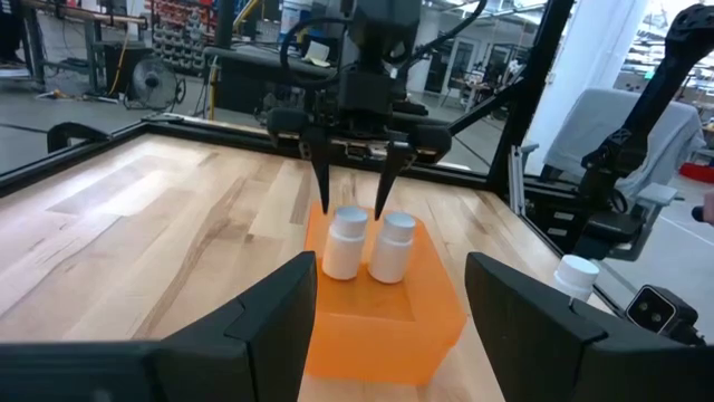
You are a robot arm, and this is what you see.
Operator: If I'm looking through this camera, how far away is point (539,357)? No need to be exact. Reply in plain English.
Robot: Point (539,357) has a depth from the camera of 7 centimeters.
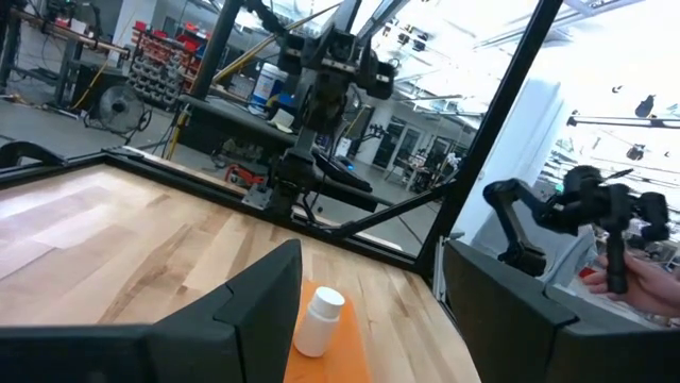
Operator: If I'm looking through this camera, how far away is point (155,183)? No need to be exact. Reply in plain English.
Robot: Point (155,183) has a depth from the camera of 68 centimeters.
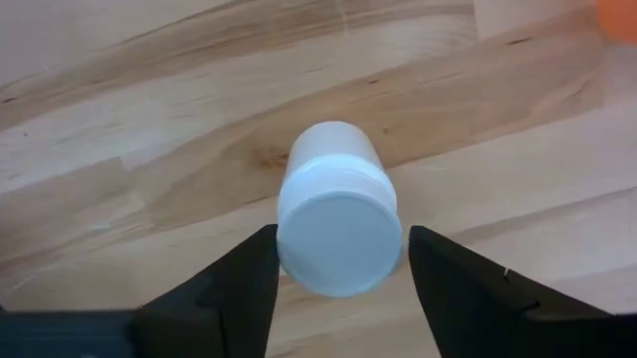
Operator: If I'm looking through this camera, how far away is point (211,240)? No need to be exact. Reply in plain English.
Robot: Point (211,240) has a depth from the camera of 18 centimeters.
